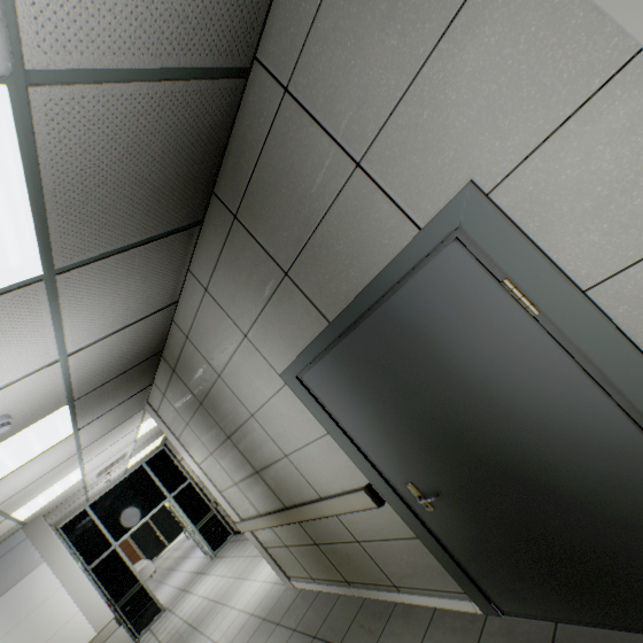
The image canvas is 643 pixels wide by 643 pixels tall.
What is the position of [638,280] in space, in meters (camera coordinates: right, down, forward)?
(1.03, -0.13, 1.26)

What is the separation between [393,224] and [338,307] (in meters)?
0.61

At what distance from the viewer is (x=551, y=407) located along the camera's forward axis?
1.61 metres

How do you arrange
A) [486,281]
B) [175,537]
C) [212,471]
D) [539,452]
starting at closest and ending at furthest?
1. [486,281]
2. [539,452]
3. [212,471]
4. [175,537]

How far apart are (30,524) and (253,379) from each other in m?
6.06

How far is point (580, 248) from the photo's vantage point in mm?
1311

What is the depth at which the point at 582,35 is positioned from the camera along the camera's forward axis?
3.54 feet

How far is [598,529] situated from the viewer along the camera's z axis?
175cm

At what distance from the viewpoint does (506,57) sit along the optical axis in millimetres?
1195

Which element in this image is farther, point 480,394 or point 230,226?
point 230,226

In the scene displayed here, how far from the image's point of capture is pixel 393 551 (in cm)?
299

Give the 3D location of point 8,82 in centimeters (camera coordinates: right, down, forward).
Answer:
(-95, -72, 108)

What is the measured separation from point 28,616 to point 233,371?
6099 millimetres

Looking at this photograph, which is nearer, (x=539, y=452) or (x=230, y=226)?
(x=539, y=452)

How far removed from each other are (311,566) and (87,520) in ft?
25.3

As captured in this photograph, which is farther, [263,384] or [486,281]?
[263,384]

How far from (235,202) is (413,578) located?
316cm

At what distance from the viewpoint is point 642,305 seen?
1.28 m

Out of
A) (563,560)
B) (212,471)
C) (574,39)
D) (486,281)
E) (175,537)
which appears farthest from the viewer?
(175,537)

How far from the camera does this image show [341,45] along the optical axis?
146 centimetres

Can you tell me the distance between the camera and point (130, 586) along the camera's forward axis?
28.5 feet

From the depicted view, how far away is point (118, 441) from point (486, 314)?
20.7ft

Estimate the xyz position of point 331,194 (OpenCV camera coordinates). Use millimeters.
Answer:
(42, -615, 1800)
